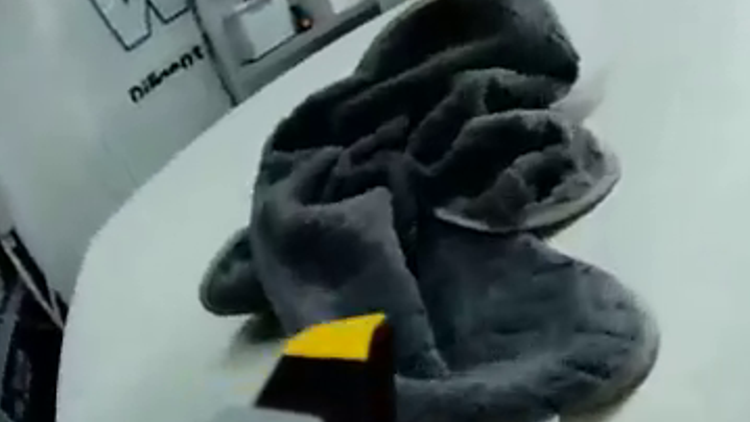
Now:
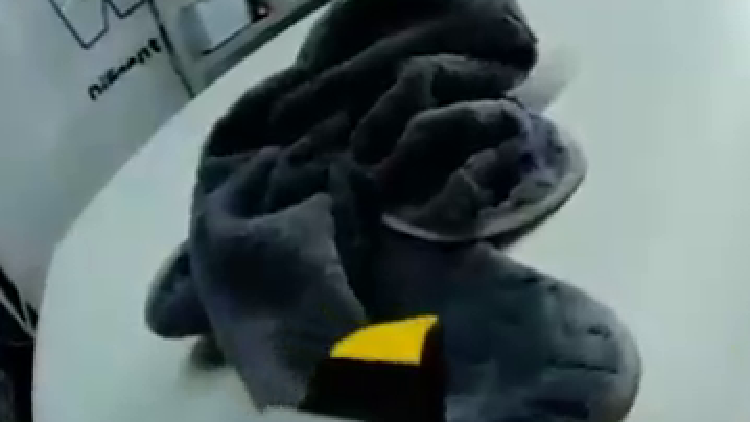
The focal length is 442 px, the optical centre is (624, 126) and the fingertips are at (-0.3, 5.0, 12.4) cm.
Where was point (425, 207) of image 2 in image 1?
[476, 201]
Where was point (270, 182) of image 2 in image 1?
[330, 177]
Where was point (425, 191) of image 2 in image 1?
[477, 186]
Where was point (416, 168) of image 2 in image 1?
[469, 167]
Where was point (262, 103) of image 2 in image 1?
[324, 107]
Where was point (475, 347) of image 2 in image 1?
[512, 320]
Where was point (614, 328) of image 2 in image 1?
[638, 305]
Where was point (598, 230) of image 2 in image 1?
[629, 225]
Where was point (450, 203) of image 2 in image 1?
[499, 198]
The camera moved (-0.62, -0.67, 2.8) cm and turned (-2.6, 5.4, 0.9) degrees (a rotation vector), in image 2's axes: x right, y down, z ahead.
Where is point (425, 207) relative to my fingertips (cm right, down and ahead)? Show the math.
In image 1: (476, 201)
Lens distortion: too large to triangulate
Estimated depth: about 19.4 cm
Right of the camera: about -9.5 cm
Down from the camera: about 3.9 cm
Offset = (right, down, depth) - fingertips = (-9.5, 3.9, 19.4) - (-0.3, 5.0, 12.4) = (-9.2, -1.1, 7.0) cm
Is that point where the fingertips would close? no
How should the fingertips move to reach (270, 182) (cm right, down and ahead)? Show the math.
In image 1: (330, 177)
Lens distortion: too large to triangulate
Estimated depth: about 18.2 cm
Right of the camera: about -19.3 cm
Down from the camera: about 3.1 cm
Offset = (right, down, depth) - fingertips = (-19.3, 3.1, 18.2) - (-0.3, 5.0, 12.4) = (-19.0, -1.9, 5.8) cm
Is that point where the fingertips would close? no
